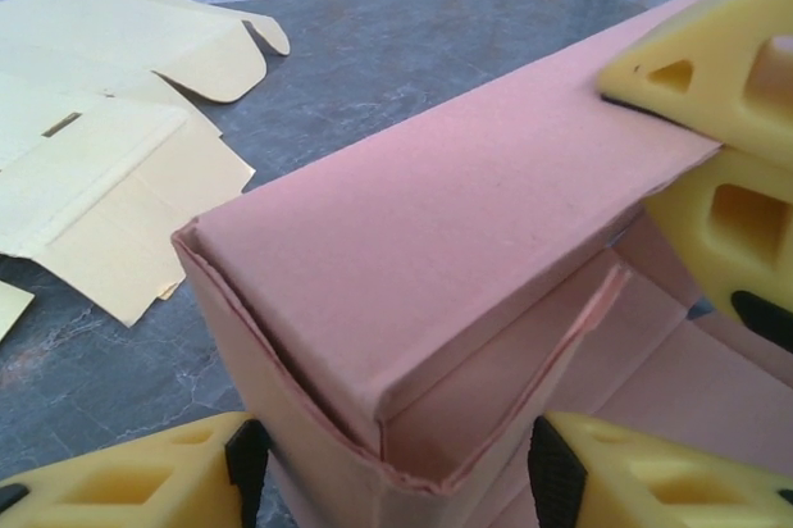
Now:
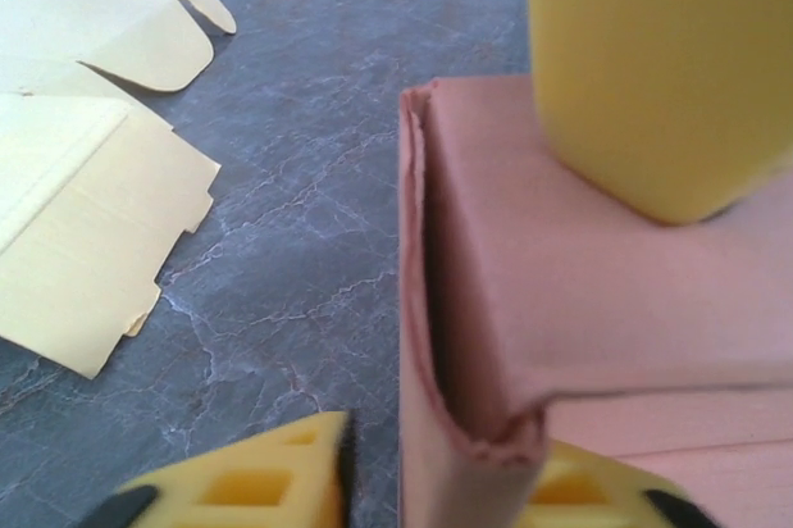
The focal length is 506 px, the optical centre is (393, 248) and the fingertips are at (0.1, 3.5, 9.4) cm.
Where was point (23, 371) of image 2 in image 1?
[79, 314]
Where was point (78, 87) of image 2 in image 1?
[150, 93]
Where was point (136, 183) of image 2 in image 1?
[184, 178]
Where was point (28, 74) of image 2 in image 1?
[112, 79]
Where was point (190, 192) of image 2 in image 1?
[226, 190]
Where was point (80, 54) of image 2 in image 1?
[154, 64]
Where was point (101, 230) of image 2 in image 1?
[153, 212]
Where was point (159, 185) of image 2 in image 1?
[203, 181]
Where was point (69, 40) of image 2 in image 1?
[147, 51]
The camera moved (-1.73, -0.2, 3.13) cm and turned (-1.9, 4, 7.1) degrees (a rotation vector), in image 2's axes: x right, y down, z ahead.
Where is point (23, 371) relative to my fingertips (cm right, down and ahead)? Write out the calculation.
Match in image 1: (79, 314)
Lens distortion: small
Corrected for the turn = (79, 314) rotated by (1.9, -4, -7.1) degrees = (40, 342)
Parallax in y = 342 - 371 = -29 px
Pixels from centre = 342 - 248 = 94 px
Depth = (focal length * move down - pixels from centre * move ahead) / parallax = (506 * (-0.2) - 94 * 3.13) / (-29) = (-101.2 - 294.22) / (-29) = -395.42 / (-29) = 13.6 cm
Right of the camera: about -10.1 cm
Down from the camera: about 3.3 cm
Offset = (right, down, depth) - fingertips = (-10.1, 3.3, 13.6) - (0.1, 3.5, 9.4) = (-10.2, -0.2, 4.2) cm
Would the fingertips close on that exact spot? no
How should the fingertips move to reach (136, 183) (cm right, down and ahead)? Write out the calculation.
Match in image 1: (184, 178)
Lens distortion: small
Corrected for the turn = (184, 178) rotated by (1.9, -4, -7.1) degrees = (132, 188)
Parallax in y = 188 - 183 = 5 px, too small to triangulate
Estimated depth: about 17.2 cm
Right of the camera = (x - centre x) * depth / focal length = (136 - 393) * 17.2 / 506 = -8.7 cm
Down from the camera = (y - centre y) * depth / focal length = (183 - 248) * 17.2 / 506 = -2.2 cm
Offset = (right, down, depth) - fingertips = (-8.7, -2.2, 17.2) - (0.1, 3.5, 9.4) = (-8.8, -5.7, 7.8) cm
Would the fingertips close on that exact spot? no
